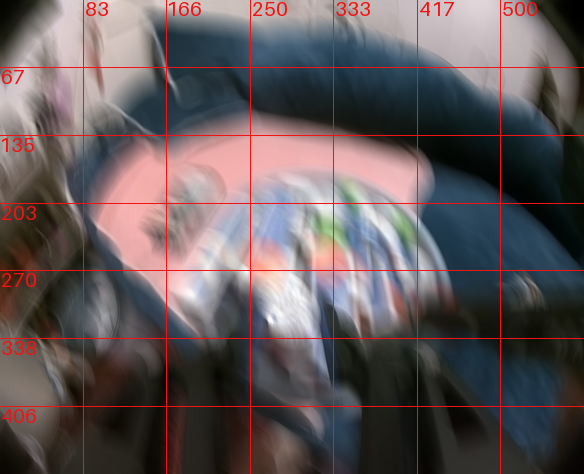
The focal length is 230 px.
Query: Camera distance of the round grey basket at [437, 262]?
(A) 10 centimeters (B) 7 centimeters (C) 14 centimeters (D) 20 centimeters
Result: (D) 20 centimeters
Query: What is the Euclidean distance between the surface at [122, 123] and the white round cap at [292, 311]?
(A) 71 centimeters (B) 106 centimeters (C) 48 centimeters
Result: (A) 71 centimeters
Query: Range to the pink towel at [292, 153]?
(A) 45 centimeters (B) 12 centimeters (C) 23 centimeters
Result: (A) 45 centimeters
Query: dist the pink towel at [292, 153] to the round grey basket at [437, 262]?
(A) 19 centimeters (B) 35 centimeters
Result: (B) 35 centimeters
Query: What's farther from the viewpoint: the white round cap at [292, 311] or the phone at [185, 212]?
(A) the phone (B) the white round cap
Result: (A) the phone
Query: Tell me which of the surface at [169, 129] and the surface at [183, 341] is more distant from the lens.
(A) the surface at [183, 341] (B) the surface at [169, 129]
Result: (B) the surface at [169, 129]
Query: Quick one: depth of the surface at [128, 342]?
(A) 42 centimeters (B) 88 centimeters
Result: (A) 42 centimeters
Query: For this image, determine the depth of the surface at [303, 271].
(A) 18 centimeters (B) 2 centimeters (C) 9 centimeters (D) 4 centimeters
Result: (A) 18 centimeters
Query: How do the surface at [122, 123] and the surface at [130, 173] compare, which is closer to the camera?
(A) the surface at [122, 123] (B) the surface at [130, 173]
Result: (B) the surface at [130, 173]
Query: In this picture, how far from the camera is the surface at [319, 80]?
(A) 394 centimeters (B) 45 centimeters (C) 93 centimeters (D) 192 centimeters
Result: (B) 45 centimeters
